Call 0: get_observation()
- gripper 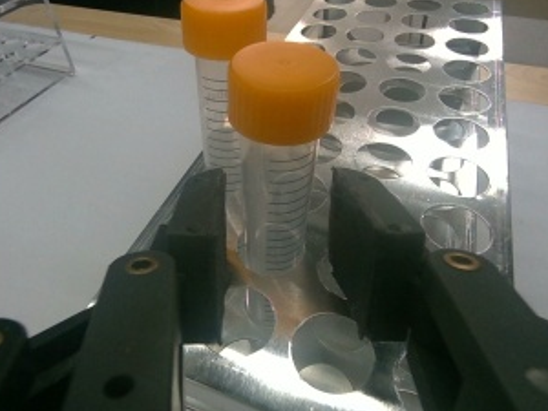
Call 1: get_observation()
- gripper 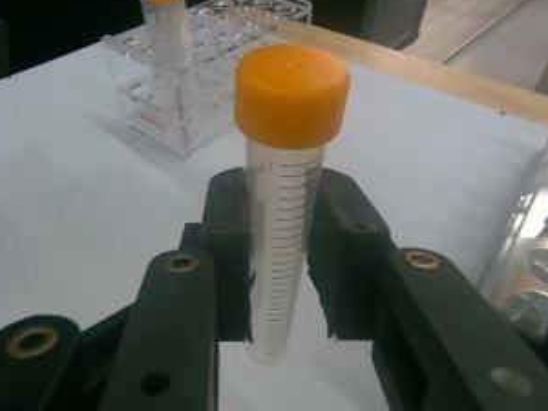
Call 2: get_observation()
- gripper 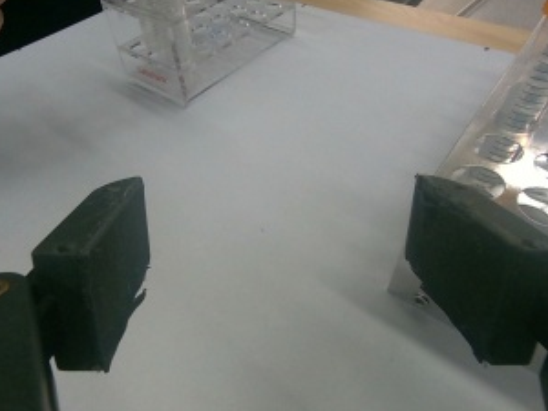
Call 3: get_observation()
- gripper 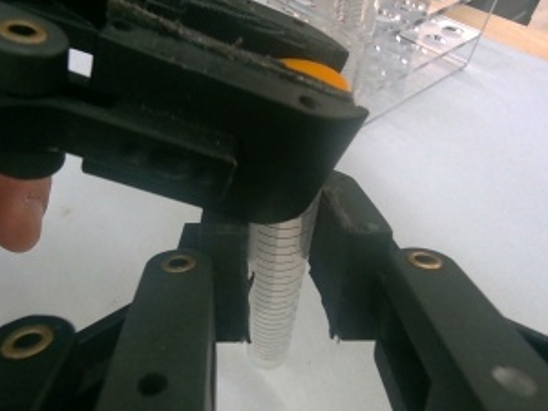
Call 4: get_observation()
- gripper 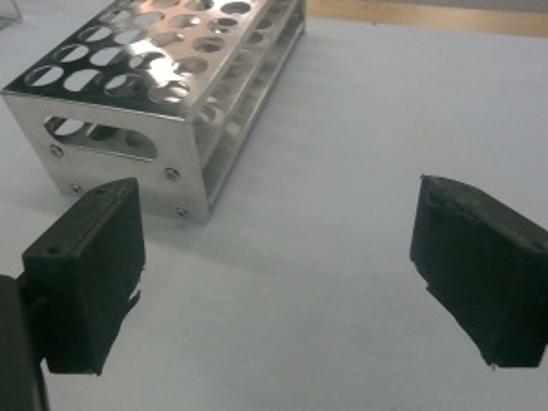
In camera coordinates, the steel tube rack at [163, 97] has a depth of 181 millimetres.
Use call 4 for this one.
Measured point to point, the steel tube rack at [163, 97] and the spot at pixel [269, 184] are 88 millimetres apart.
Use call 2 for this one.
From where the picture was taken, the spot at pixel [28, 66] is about 385 millimetres away.
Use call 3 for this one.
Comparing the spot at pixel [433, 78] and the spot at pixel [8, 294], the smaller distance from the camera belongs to the spot at pixel [8, 294].
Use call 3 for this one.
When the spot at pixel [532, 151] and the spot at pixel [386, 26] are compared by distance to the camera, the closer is the spot at pixel [386, 26].
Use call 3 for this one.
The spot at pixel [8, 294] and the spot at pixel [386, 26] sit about 253 millimetres from each other.
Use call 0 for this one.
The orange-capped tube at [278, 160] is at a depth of 70 millimetres.
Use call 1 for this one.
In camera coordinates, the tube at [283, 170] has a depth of 71 millimetres.
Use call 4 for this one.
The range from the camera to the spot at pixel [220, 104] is 226 millimetres.
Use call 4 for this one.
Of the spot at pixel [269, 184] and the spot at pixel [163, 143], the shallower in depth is the spot at pixel [163, 143].
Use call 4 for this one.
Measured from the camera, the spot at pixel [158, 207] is 223 millimetres away.
